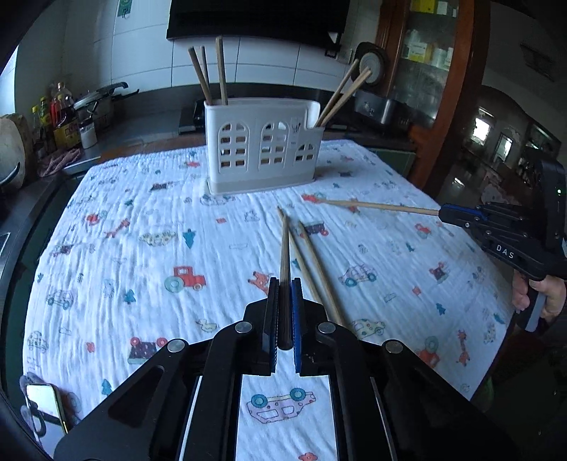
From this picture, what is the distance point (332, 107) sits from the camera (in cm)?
30.7

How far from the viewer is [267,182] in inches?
14.03

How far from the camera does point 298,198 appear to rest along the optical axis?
35.5 cm

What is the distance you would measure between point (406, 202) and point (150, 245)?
1.493 ft

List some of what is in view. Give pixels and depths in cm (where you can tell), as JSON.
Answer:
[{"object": "pale chopstick", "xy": [376, 206]}, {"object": "holder", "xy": [264, 156], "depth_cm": 32.1}, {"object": "cloth", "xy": [142, 284], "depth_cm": 19.6}, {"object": "dark chopstick", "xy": [284, 248]}]

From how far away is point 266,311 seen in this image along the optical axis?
0.085 meters

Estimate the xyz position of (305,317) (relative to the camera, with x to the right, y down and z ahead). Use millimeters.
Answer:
(8, 35, 81)

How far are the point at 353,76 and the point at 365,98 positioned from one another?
16.3 centimetres

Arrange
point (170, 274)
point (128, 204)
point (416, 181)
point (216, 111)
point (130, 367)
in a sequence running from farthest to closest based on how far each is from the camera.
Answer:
point (416, 181) > point (128, 204) > point (216, 111) > point (170, 274) > point (130, 367)

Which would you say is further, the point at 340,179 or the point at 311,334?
the point at 340,179

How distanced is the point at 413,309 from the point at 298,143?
29.2 cm

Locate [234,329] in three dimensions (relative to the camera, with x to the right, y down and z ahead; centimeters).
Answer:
(-1.8, 3.5, 7.0)

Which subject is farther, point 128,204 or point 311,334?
point 128,204

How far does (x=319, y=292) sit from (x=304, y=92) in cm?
119.5

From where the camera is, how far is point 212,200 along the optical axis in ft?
1.054

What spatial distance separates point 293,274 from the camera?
0.239 metres

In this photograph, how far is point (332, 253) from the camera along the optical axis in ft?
0.886

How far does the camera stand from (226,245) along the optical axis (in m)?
0.257
